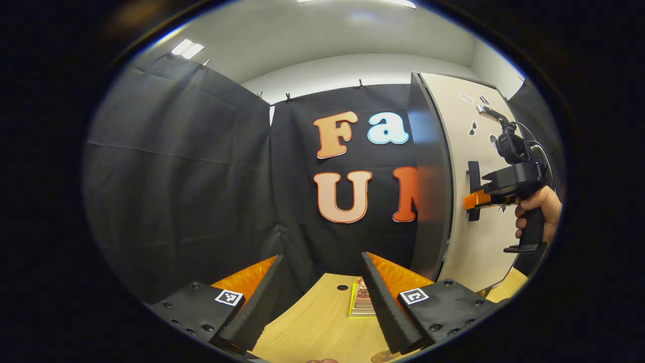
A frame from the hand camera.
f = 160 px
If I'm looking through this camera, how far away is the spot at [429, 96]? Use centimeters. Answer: 31.9 cm
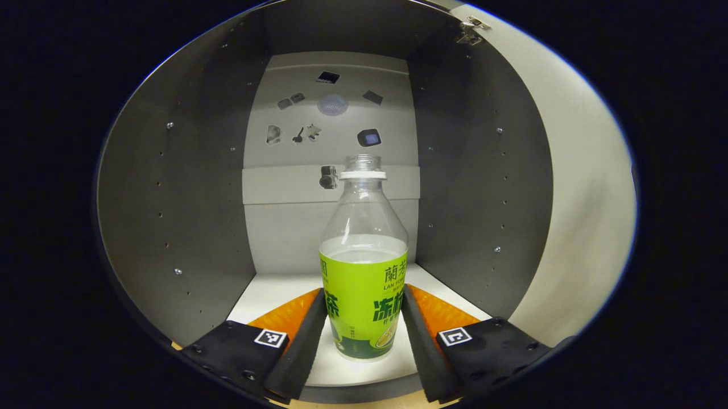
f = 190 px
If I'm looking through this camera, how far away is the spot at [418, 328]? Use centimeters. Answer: 7.6 cm
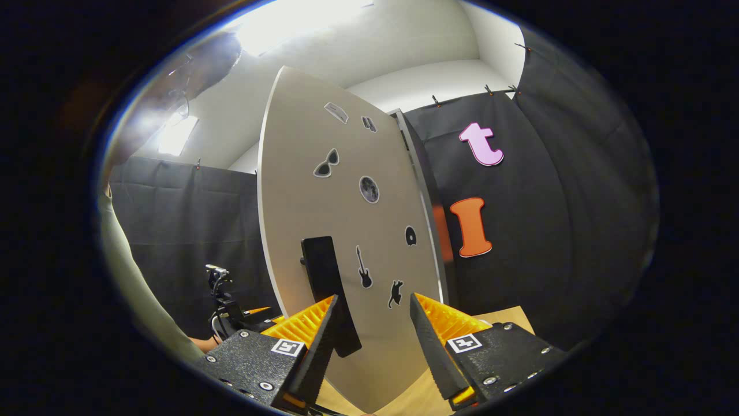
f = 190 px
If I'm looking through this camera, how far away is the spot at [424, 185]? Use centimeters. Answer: 34.0 cm
